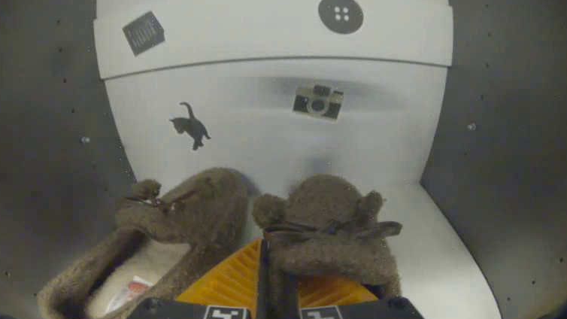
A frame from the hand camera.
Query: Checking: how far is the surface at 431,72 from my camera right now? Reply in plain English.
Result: Looking through the camera, the surface at 431,72 is about 19.5 cm away.
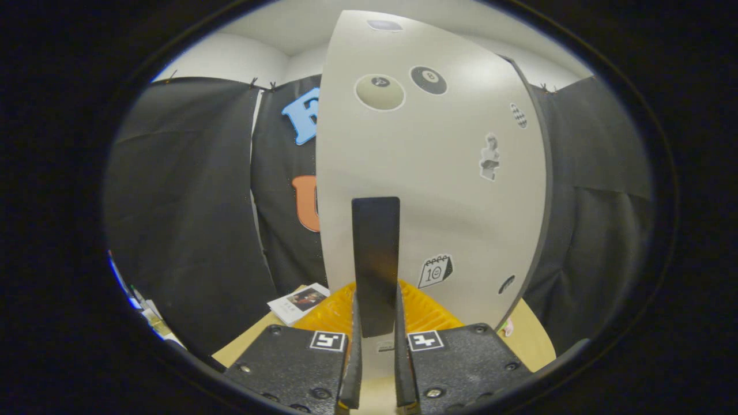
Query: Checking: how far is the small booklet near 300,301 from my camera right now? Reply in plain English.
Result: Looking through the camera, the small booklet near 300,301 is about 64.2 cm away.
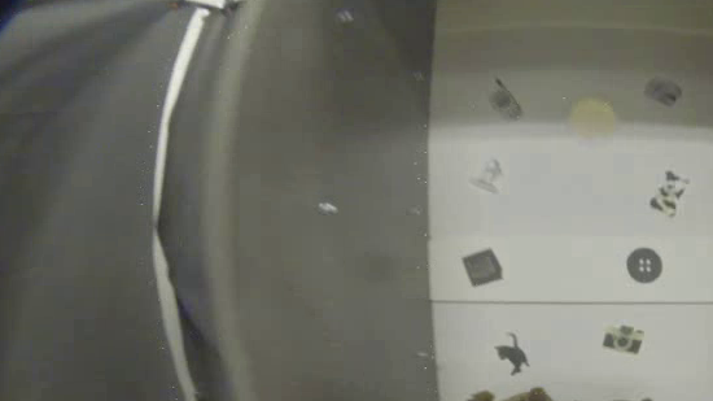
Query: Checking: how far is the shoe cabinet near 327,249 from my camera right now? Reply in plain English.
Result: Looking through the camera, the shoe cabinet near 327,249 is about 28.7 cm away.
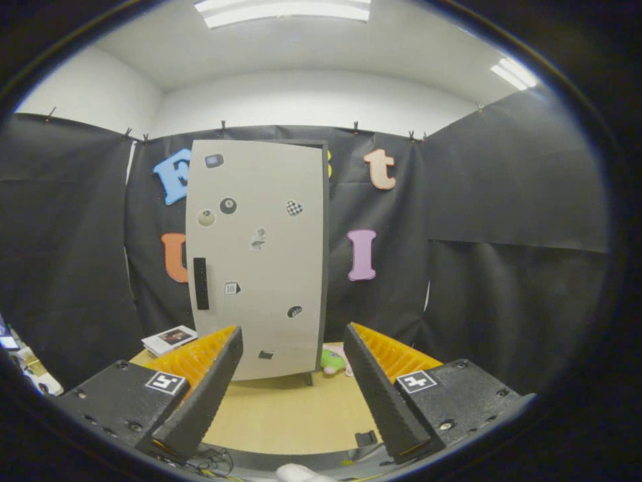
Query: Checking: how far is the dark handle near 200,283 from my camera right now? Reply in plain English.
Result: Looking through the camera, the dark handle near 200,283 is about 49.9 cm away.
